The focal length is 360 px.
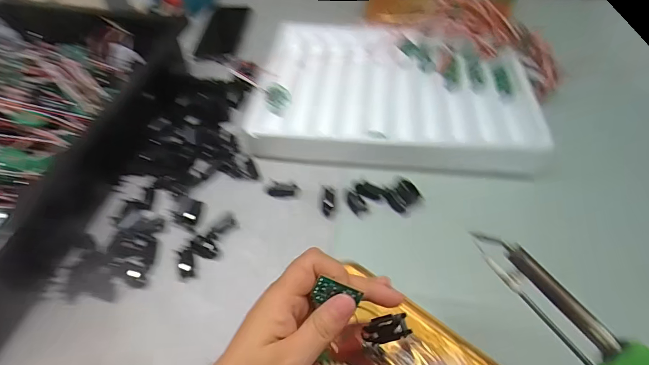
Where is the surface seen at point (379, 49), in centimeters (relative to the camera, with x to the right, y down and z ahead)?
(8.3, -20.1, 54.3)

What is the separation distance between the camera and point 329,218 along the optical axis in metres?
0.390

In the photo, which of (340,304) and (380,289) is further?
(380,289)

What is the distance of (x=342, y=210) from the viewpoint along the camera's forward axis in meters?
0.394

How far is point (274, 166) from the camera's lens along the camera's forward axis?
0.431 meters

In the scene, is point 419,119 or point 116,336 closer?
point 116,336

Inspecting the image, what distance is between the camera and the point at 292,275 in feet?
0.688

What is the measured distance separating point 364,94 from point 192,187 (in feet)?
0.840

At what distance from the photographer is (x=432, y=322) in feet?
1.009

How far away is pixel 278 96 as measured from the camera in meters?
0.461

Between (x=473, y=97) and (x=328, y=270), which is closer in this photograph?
(x=328, y=270)

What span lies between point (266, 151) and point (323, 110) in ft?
0.312

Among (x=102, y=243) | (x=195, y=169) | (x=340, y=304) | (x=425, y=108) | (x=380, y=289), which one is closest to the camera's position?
(x=340, y=304)

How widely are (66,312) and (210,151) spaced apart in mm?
214

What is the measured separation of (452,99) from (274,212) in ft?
0.926

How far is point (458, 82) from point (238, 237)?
0.357 metres

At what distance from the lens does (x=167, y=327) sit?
325 mm

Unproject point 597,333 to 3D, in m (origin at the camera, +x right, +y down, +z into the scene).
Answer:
(0.172, 0.095, 0.226)

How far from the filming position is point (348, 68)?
1.727ft

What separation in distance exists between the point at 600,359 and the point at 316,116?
358 mm

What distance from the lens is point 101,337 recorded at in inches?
12.41

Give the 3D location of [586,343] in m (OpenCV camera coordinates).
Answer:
(0.168, 0.103, 0.229)

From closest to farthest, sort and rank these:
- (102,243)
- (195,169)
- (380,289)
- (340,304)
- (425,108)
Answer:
(340,304) → (380,289) → (102,243) → (195,169) → (425,108)
